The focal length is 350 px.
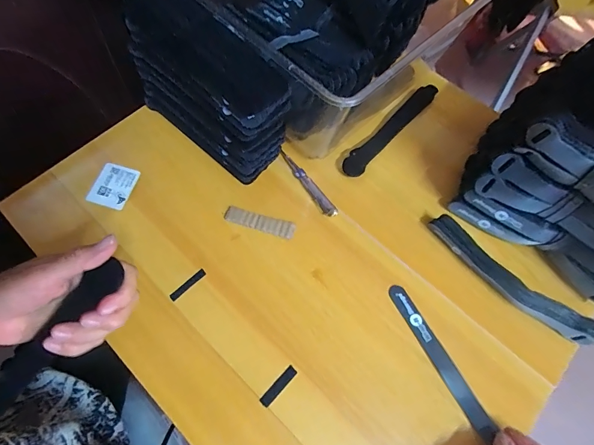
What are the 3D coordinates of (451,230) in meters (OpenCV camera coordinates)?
(0.184, 0.010, 0.441)

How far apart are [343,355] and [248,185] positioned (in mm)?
233

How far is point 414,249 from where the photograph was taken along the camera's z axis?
0.45 metres

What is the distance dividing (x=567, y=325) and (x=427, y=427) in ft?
0.62

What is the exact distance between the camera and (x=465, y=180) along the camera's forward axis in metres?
0.46

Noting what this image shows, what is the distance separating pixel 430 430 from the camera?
363 millimetres

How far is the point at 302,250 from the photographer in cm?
41.9

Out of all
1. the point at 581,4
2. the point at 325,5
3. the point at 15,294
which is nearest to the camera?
the point at 15,294

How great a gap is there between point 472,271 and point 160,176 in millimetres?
404

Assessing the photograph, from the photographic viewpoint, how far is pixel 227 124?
38.6 centimetres

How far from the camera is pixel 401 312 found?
16.13 inches

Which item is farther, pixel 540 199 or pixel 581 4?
pixel 581 4

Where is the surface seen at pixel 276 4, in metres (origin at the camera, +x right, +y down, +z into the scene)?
(-0.033, -0.330, 0.523)

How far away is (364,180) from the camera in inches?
18.59

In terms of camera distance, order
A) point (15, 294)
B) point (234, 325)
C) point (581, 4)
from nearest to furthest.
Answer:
point (15, 294), point (234, 325), point (581, 4)

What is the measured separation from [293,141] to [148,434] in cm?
48.0

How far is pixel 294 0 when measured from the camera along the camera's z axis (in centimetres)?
51.2

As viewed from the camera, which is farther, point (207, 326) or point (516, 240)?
point (516, 240)

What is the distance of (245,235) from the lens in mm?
420

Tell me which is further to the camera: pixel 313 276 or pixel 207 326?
pixel 313 276

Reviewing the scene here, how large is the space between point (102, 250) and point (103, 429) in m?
0.23

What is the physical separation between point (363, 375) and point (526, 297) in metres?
0.20

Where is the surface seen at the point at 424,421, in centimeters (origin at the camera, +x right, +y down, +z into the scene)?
(12.6, 20.1, 36.6)
